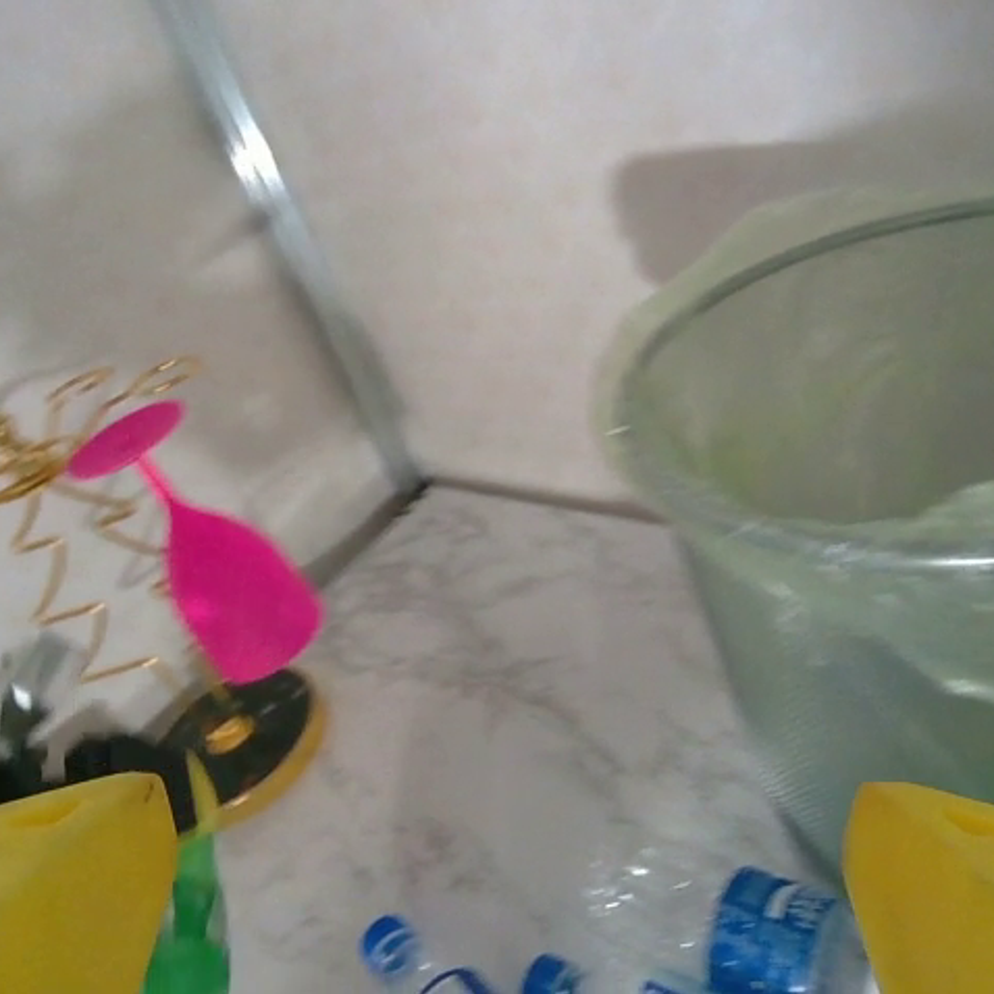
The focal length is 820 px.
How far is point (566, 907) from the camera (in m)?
0.481
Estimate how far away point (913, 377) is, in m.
0.432
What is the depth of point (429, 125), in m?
0.633
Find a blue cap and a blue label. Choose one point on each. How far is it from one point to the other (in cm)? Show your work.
Blue cap: at (387, 947), depth ≈ 46.6 cm
Blue label: at (770, 916), depth ≈ 37.6 cm
Offset across the image ≈ 20.0 cm
Depth offset = 46.6 - 37.6 = 9.0 cm
Total distance = sqrt(offset across the image^2 + depth offset^2) = sqrt(20.0^2 + 9.0^2) = 21.9 cm
